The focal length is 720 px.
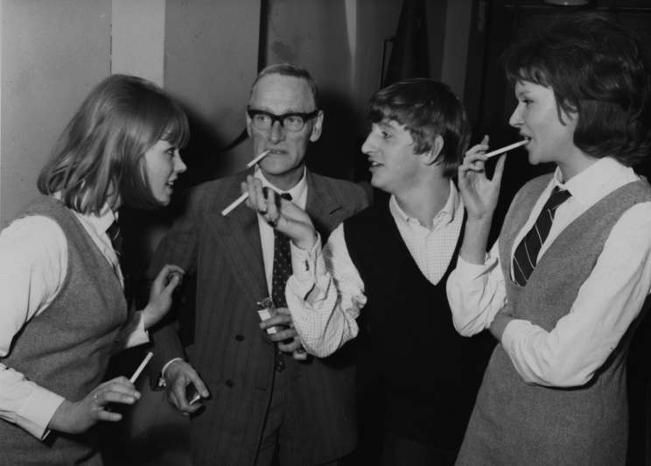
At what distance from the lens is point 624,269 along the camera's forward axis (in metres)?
1.55

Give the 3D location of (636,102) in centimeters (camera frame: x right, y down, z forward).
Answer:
(74, -31, 173)

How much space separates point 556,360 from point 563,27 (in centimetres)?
82

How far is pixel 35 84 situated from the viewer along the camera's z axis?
2.04 m

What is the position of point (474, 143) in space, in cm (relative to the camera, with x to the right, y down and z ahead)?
(125, -75, 604)

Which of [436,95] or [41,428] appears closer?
[41,428]

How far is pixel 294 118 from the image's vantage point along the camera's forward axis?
2.38 metres

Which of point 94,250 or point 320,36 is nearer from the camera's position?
point 94,250

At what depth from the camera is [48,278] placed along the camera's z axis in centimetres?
157

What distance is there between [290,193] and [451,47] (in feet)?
15.8

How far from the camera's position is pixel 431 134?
2.29 m

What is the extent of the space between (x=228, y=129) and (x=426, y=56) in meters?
2.63

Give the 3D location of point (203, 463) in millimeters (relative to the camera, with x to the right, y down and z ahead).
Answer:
(-384, 726, 2271)

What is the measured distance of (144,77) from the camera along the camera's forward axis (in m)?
2.50

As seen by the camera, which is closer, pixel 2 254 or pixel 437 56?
pixel 2 254

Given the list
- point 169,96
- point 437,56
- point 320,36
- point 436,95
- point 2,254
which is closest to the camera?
point 2,254

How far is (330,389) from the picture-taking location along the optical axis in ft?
7.52

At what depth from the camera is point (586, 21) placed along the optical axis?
69.6 inches

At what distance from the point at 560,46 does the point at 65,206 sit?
1.25m

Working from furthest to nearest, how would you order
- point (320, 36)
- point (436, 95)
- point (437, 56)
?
1. point (437, 56)
2. point (320, 36)
3. point (436, 95)

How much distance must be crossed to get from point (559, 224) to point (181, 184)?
1.60 m

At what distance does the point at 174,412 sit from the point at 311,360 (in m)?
0.89

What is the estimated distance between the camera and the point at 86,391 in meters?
1.75
